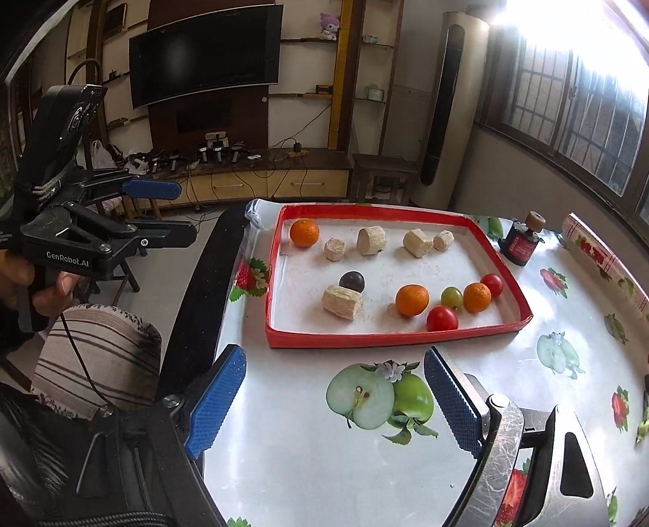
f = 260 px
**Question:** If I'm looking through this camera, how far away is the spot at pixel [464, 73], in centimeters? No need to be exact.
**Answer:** Its depth is about 124 centimeters.

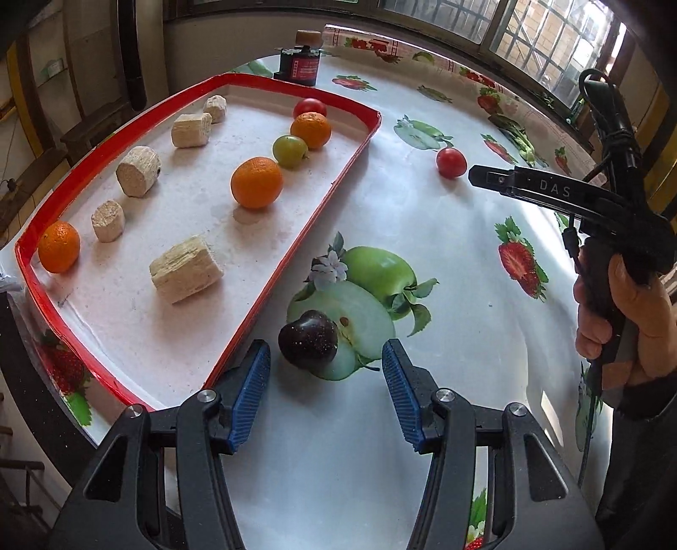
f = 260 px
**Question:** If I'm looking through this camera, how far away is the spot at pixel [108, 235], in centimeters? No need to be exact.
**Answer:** Its depth is about 13 centimeters.

